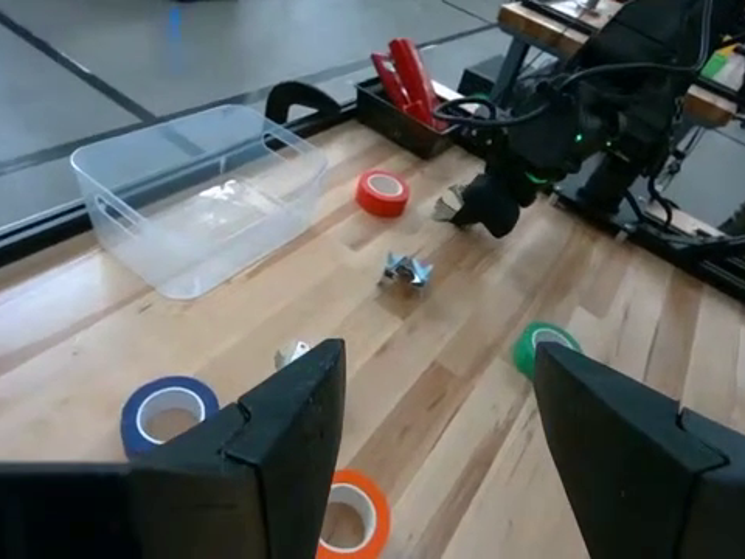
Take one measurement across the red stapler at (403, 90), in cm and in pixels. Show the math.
Physical span ≈ 6.7 cm
Edge pixels: (388, 97), (429, 79)
Span in the image = √((429 − 388)² + (97 − 79)²) = 45 px
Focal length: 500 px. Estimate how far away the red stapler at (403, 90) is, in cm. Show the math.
Distance = focal length × physical span ÷ span in the image = 500 × 6.7 ÷ 45 = 74.4 cm
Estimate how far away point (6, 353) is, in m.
0.358
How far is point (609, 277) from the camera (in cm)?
64.4
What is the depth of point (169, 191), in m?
0.518
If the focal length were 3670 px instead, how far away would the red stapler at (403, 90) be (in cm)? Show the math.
Distance = focal length × physical span ÷ span in the image = 3670 × 6.7 ÷ 45 = 546.4 cm
